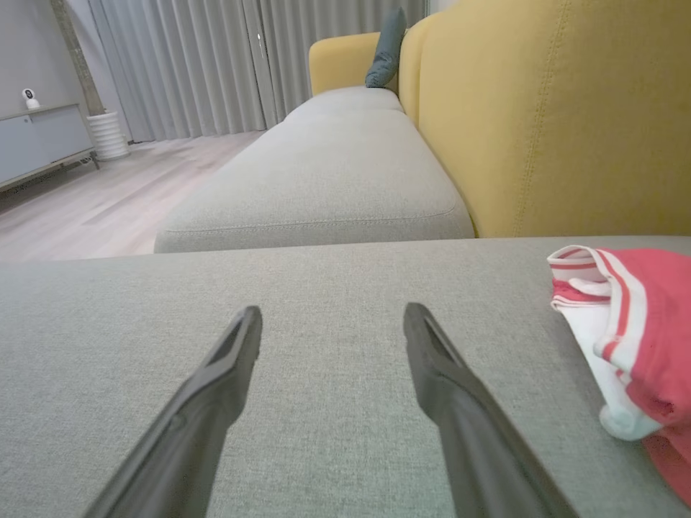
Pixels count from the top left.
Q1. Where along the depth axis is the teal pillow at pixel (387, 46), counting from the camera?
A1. 218.7 centimeters

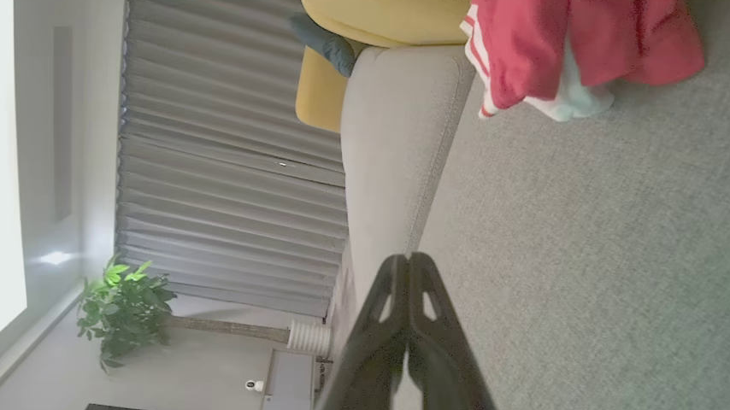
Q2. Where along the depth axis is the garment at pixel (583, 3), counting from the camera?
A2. 13.9 centimeters

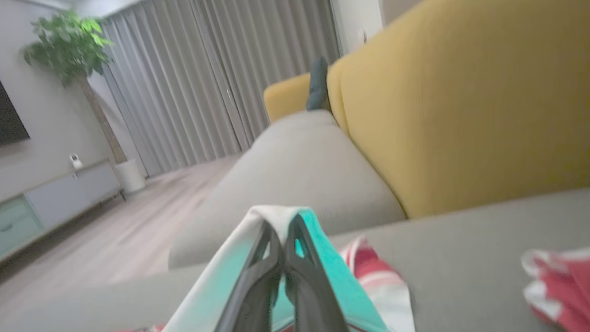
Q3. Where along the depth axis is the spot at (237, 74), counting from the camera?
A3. 364.6 centimeters

